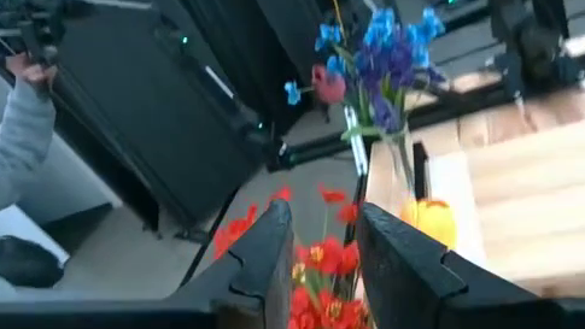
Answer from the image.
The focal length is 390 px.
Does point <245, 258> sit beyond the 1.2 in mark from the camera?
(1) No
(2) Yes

(2)

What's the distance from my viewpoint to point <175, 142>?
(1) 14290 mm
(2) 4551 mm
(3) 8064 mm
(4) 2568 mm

(4)

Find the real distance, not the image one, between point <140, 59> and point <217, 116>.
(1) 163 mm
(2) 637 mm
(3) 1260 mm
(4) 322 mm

(2)

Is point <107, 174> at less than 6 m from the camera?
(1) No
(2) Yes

(2)

